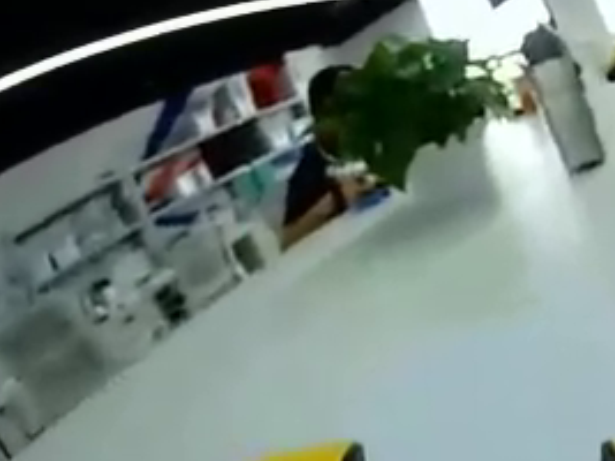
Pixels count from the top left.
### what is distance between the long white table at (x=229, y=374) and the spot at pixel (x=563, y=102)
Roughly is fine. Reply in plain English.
The segment joining the long white table at (x=229, y=374) and the spot at pixel (x=563, y=102) has a length of 63 cm.

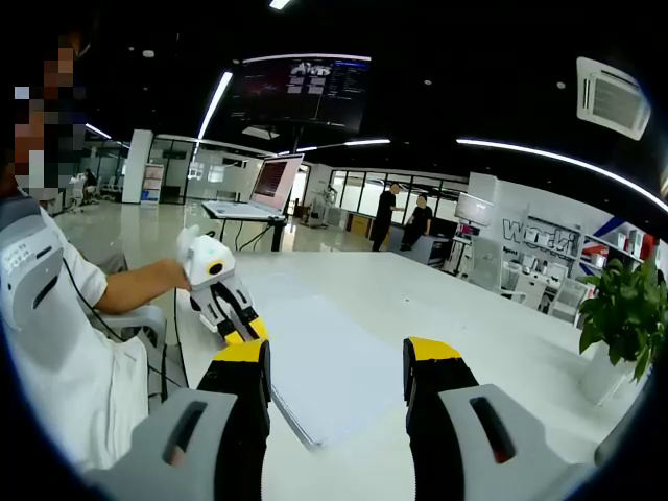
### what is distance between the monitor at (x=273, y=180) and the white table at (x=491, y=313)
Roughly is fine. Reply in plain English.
The segment joining the monitor at (x=273, y=180) and the white table at (x=491, y=313) has a length of 101 cm.

